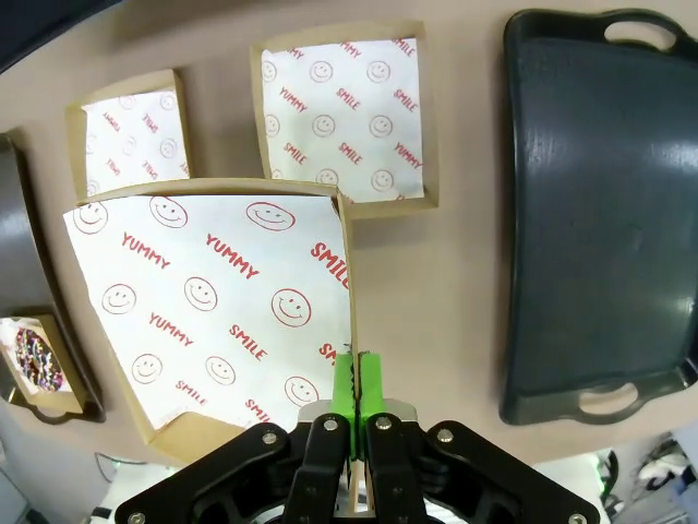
what is distance of the spot at (581, 212) to the camera
(Unit: m)
Answer: 0.305
what is distance of the kraft-brown box @ (219, 317) to the camera
(Unit: m)
Answer: 0.162
what is distance of the spot at (254, 122) to the camera
(Unit: m)
Answer: 0.305
what is distance of the spot at (64, 393) to the camera
(Unit: m)
Answer: 0.407
what is distance of the spot at (14, 292) to the camera
(Unit: m)
Answer: 0.395
what is distance of the spot at (586, 294) to the camera
(Unit: m)
Answer: 0.334
